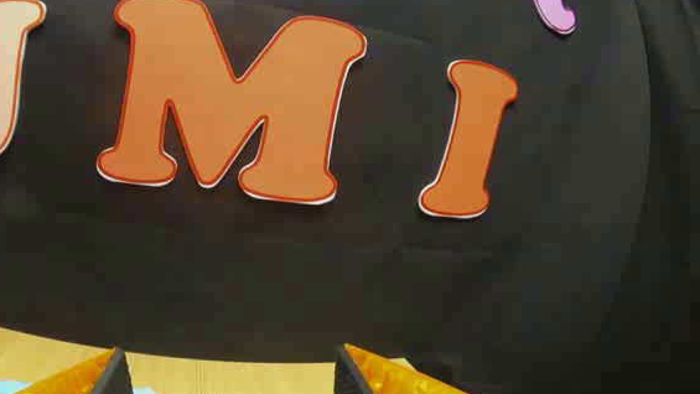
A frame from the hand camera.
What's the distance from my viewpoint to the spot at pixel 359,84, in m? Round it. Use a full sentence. The camera sees the spot at pixel 359,84 at a depth of 0.57 m.
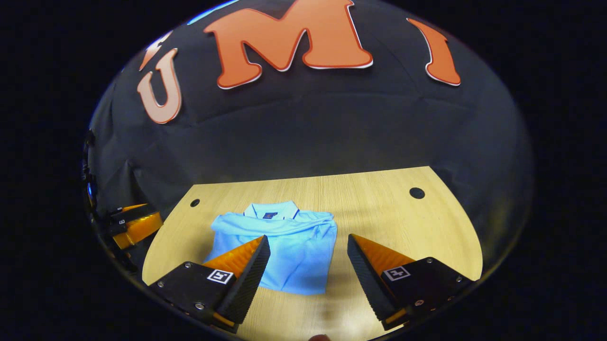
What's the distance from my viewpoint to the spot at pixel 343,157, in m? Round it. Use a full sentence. The camera sees the spot at pixel 343,157 at a depth of 0.45 m.
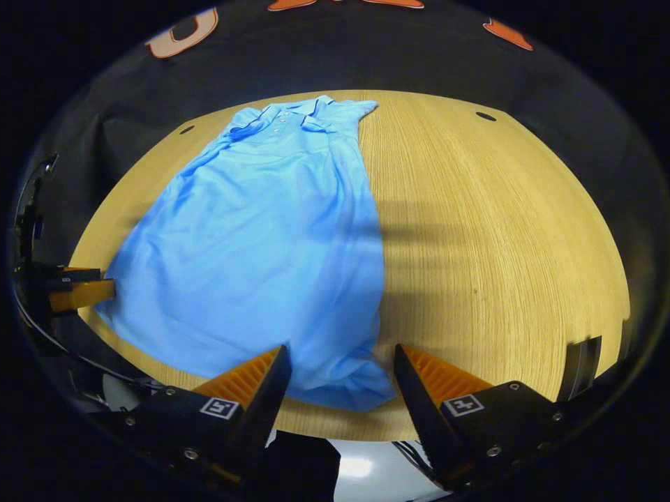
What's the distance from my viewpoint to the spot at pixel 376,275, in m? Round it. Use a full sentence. The camera sees the spot at pixel 376,275 at a depth of 0.16 m.
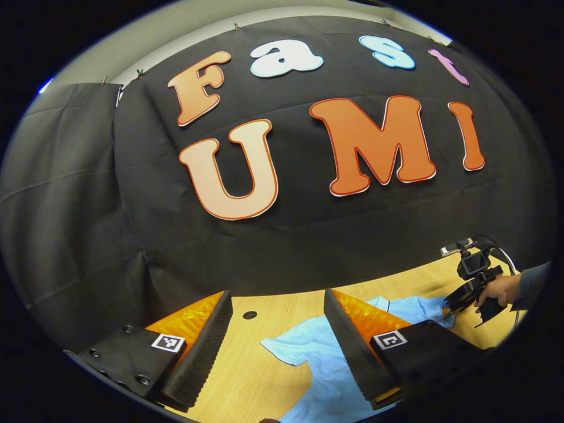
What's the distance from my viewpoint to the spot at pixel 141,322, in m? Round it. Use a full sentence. The camera sees the spot at pixel 141,322 at a depth of 0.48 m.
